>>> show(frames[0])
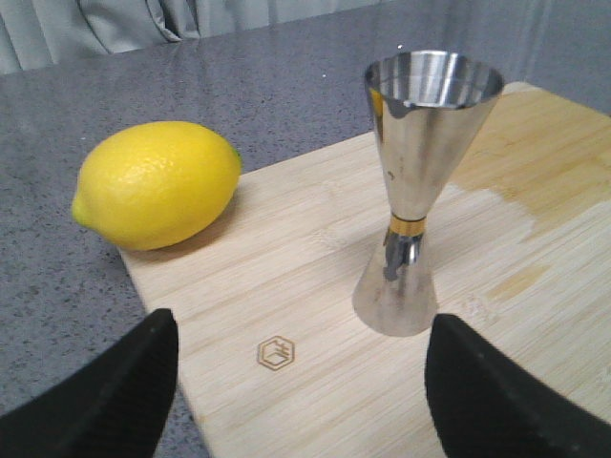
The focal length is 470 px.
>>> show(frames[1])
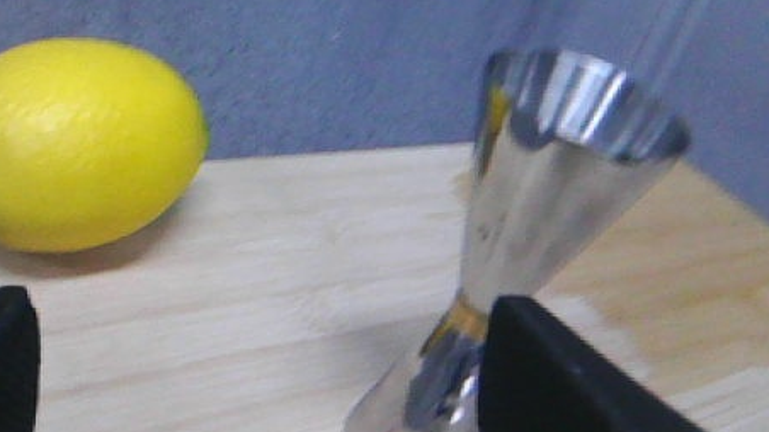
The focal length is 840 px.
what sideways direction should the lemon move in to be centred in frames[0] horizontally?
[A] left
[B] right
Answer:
B
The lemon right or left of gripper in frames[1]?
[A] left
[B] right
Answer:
A
